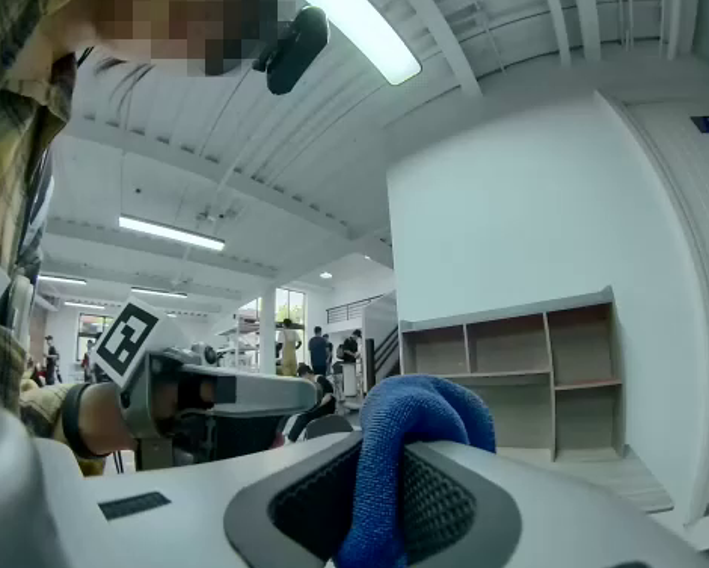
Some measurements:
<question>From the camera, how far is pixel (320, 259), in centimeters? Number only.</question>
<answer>360.1</answer>
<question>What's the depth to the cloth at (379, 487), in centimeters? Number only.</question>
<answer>7.2</answer>
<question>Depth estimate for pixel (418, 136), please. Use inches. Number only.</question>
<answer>57.3</answer>
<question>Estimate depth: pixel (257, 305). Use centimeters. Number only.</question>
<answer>453.5</answer>
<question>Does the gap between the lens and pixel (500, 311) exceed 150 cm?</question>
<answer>no</answer>
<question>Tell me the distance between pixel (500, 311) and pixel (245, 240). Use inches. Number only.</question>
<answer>134.7</answer>
